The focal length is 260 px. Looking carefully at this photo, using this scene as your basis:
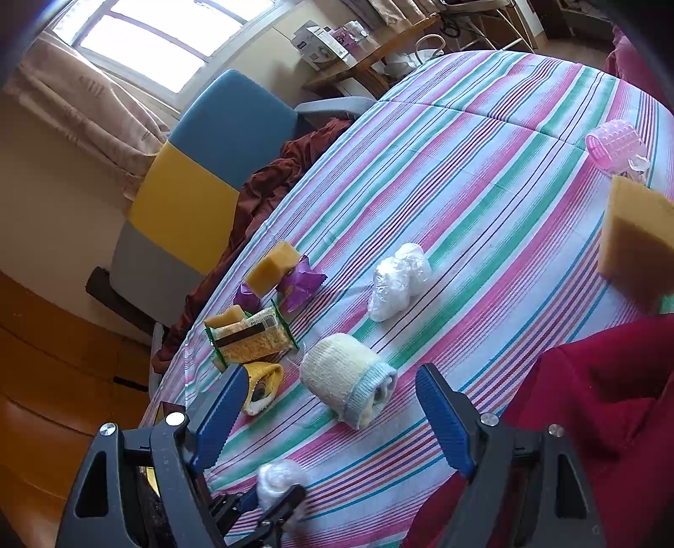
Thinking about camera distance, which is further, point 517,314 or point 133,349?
point 133,349

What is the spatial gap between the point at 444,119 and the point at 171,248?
1053 mm

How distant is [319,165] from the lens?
17.07 inches

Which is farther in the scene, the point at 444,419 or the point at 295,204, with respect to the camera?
the point at 295,204

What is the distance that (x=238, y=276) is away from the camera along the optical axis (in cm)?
46.9

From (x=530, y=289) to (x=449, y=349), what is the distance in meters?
0.074

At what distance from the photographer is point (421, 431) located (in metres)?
0.157

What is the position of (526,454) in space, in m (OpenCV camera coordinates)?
(0.061, 0.051, 0.052)

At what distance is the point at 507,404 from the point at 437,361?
0.062m

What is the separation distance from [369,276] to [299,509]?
244 mm

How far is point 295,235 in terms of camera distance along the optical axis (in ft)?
1.264

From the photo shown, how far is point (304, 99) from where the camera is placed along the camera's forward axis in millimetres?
1005

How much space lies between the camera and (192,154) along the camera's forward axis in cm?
77.2

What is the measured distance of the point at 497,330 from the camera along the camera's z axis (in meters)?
0.150

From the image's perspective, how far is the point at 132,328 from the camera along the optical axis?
131.8 cm

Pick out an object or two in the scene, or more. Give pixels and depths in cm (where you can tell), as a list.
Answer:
- blue-and-yellow chair (211, 160): 80.1 cm
- large sponge (636, 236)
- red cloth (590, 405)
- blue cuff (365, 396): 16.1 cm
- yellow rolled sock (263, 386): 26.6 cm
- rust-brown blanket (270, 186): 61.1 cm

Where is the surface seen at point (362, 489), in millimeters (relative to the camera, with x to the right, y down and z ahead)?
(24, 155, 161)

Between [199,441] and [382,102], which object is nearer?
[199,441]
